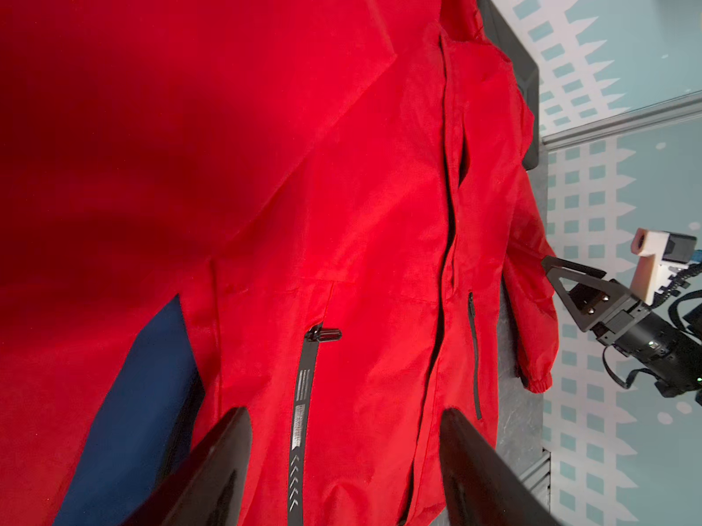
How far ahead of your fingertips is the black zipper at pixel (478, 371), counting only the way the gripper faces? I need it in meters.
Approx. 0.263 m
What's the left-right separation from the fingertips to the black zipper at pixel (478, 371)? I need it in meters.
0.204 m right
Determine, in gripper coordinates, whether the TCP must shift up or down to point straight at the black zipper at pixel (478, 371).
Down
